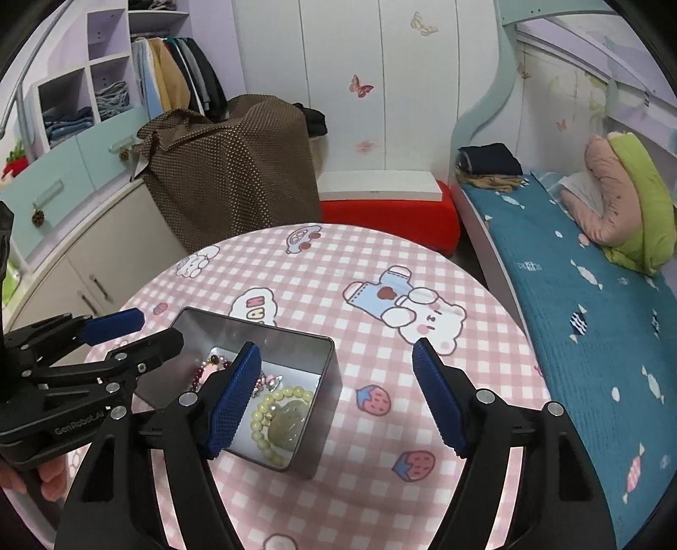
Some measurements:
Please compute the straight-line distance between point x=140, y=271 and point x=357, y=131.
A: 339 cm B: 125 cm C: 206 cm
B
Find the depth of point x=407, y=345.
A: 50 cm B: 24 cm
B
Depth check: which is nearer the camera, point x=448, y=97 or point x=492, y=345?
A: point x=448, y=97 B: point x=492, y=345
B
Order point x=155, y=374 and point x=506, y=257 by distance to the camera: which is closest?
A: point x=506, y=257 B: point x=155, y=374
B
